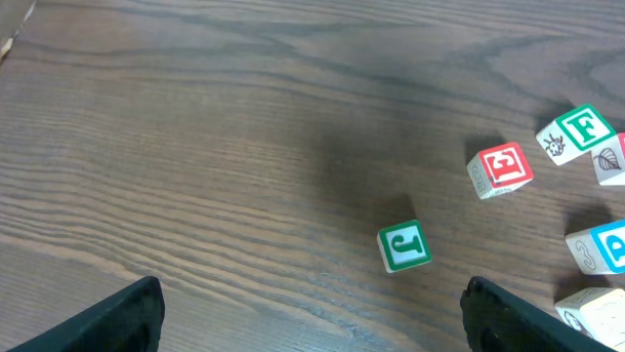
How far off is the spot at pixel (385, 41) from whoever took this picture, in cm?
32.3
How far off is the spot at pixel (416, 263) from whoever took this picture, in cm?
22.8
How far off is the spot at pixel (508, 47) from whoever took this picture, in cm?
30.3
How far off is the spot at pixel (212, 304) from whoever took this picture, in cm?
26.8
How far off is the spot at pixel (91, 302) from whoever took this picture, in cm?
28.2
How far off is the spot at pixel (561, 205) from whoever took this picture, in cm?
25.5
